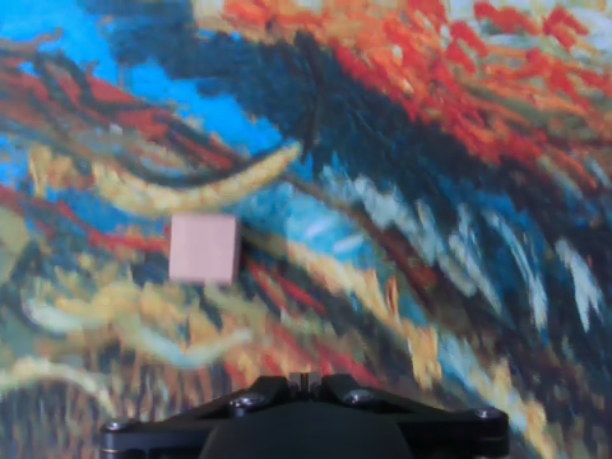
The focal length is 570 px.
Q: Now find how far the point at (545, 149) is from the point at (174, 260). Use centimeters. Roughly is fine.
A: 19 centimeters
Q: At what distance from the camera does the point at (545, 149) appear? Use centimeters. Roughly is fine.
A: 29 centimeters
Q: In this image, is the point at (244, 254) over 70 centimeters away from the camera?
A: no
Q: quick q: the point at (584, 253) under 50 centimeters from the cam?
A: yes
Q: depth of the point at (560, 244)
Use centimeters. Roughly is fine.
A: 30 centimeters
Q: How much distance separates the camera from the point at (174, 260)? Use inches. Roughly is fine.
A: 11 inches
